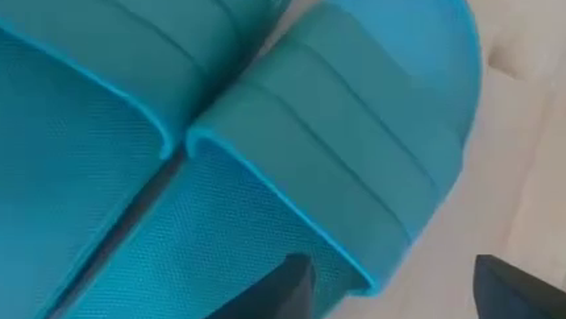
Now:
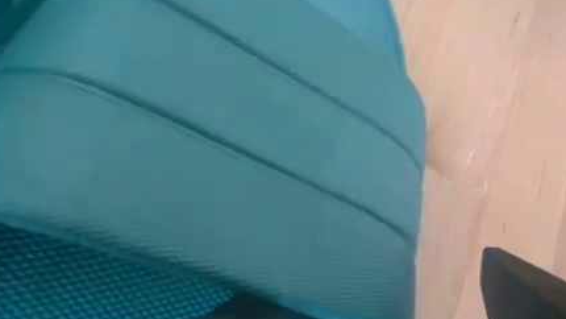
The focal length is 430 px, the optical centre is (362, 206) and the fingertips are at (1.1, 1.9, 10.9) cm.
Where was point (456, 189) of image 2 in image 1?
[527, 87]
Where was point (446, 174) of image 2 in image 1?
[520, 78]
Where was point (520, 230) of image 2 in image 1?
out of view
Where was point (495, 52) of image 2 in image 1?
out of view
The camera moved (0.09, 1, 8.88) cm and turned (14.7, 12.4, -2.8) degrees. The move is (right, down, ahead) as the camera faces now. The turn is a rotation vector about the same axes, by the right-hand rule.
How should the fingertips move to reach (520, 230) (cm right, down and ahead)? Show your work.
In image 1: out of view, so can't triangulate
Depth by eye: about 20.0 cm
Right of the camera = (x - centre x) * depth / focal length = (520 - 362) * 20.0 / 430 = 7.3 cm
Down from the camera = (y - centre y) * depth / focal length = (230 - 206) * 20.0 / 430 = 1.1 cm
From the fingertips = (right, down, depth) - fingertips = (7.3, 1.1, 20.0) - (1.1, 1.9, 10.9) = (6.2, -0.8, 9.1) cm
Is that point where the fingertips would close? no
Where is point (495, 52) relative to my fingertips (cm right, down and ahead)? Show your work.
In image 1: out of view, so can't triangulate
Depth by eye: about 20.7 cm
Right of the camera = (x - centre x) * depth / focal length = (495 - 362) * 20.7 / 430 = 6.4 cm
Down from the camera = (y - centre y) * depth / focal length = (52 - 206) * 20.7 / 430 = -7.4 cm
From the fingertips = (right, down, depth) - fingertips = (6.4, -7.4, 20.7) - (1.1, 1.9, 10.9) = (5.3, -9.3, 9.8) cm
Is that point where the fingertips would close? no
